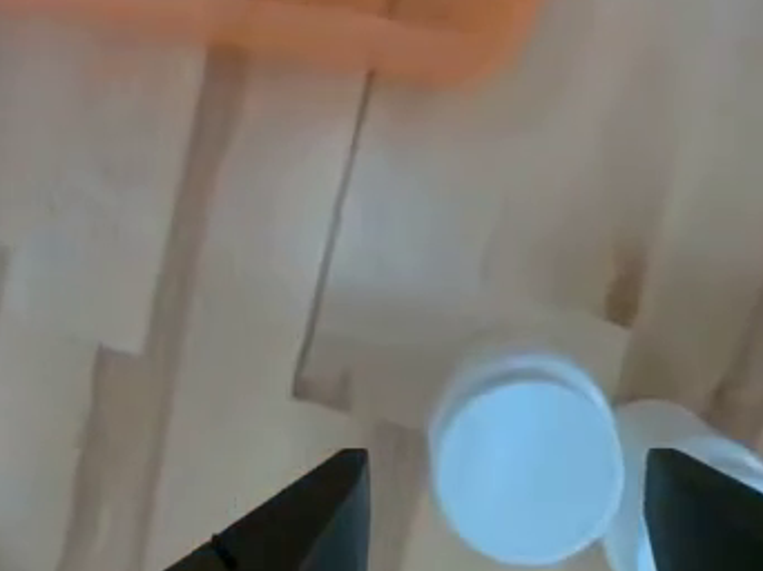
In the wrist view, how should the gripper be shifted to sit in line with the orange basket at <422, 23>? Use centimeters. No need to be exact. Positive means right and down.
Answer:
[-2, -7]
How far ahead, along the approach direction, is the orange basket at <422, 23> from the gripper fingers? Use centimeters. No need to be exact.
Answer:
12
